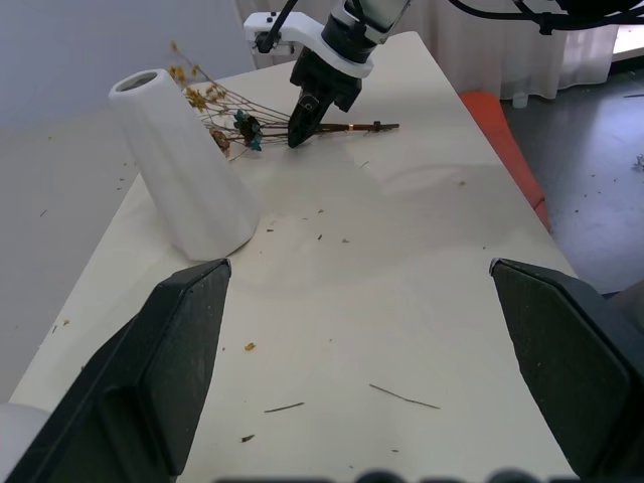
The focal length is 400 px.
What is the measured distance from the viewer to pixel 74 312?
1.081 feet

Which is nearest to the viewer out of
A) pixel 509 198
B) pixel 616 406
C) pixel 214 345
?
pixel 616 406

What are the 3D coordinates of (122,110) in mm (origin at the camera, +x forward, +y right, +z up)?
(261, -133, 88)

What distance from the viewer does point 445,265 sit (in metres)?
0.279

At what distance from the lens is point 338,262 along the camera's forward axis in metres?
0.305

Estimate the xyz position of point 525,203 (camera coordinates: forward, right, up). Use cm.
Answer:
(30.2, 15.6, 3.0)

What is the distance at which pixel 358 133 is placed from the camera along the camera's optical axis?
44.2 centimetres

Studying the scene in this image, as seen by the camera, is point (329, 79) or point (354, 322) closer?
point (354, 322)

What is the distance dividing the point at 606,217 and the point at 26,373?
1455 mm

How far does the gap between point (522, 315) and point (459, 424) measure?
0.138 meters

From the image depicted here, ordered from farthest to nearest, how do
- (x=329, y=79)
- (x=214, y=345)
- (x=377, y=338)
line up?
1. (x=329, y=79)
2. (x=377, y=338)
3. (x=214, y=345)

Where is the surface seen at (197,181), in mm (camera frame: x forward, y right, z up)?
(295, -93, 46)

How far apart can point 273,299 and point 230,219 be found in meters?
0.077

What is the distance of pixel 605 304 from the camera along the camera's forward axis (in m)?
0.072

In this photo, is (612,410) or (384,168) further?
(384,168)

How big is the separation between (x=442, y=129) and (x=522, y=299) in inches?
13.86

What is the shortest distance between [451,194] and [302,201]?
0.133 meters

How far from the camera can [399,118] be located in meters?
0.445

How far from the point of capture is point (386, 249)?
0.994ft

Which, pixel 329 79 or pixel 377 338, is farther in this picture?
pixel 329 79

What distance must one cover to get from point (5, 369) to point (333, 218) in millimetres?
282

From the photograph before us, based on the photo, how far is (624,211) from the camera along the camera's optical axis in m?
1.224

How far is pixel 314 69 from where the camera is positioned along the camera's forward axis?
0.374 meters
